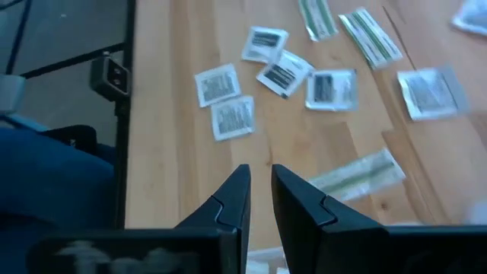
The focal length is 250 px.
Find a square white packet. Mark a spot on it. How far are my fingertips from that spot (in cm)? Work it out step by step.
Where the fingertips would meet: at (266, 177), depth ≈ 10.9 cm
Square white packet: at (217, 81), depth ≈ 33.3 cm
Ahead = object depth - fingertip depth = 33.3 - 10.9 = 22.4 cm
Right of the fingertips ≈ -4.4 cm
Down from the fingertips ≈ -9.1 cm
Total distance = √(ahead² + right² + down²) = √(22.4² + (-4.4)² + (-9.1)²) = 24.6 cm
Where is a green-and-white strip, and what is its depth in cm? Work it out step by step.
Position in the image: (377, 46)
Edges: (357, 45), (381, 29)
Apparent span = √((381 - 357)² + (45 - 29)²) = 29 px
Physical span ≈ 3.5 cm
Distance = focal length · physical span / apparent span = 250 · 3.5 / 29 = 30.2 cm
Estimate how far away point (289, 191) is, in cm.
8.0
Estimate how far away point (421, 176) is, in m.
0.236
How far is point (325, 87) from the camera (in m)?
0.292
